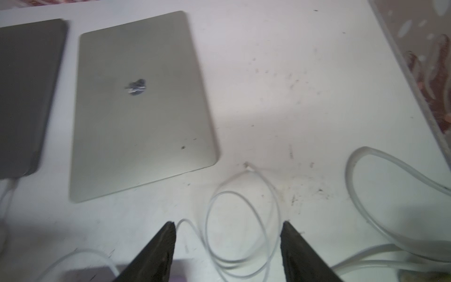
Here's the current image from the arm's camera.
**Question:** Compute the distance along the gripper's forward axis from the finger tips to the silver laptop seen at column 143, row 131. A rough figure will do.
**Answer:** 0.16 m.

**Question:** Left or right of the gripper: the silver laptop?
**Answer:** Left.

